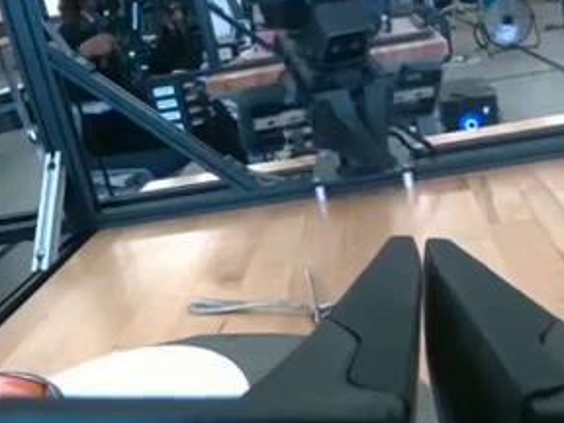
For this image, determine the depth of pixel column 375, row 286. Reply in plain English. The camera is 0.084 m from pixel column 375, row 286.
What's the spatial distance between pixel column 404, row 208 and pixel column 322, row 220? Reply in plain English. Just about 0.096 m.
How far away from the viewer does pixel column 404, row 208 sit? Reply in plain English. Maybe 0.712 m.
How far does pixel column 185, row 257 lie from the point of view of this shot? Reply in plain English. Approximately 0.726 m.
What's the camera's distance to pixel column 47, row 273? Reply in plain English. Depth: 0.773 m.
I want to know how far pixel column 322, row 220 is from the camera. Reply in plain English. 0.737 m, roughly.
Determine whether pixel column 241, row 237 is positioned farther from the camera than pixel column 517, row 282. Yes.
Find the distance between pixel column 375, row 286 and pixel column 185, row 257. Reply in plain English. Just about 0.654 m.
